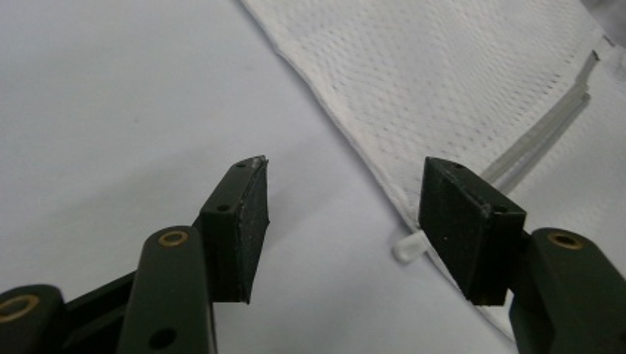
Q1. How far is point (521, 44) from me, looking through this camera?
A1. approximately 23.9 cm

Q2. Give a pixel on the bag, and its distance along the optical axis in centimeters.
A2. (456, 81), 20.3 cm

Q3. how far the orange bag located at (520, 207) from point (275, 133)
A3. not found

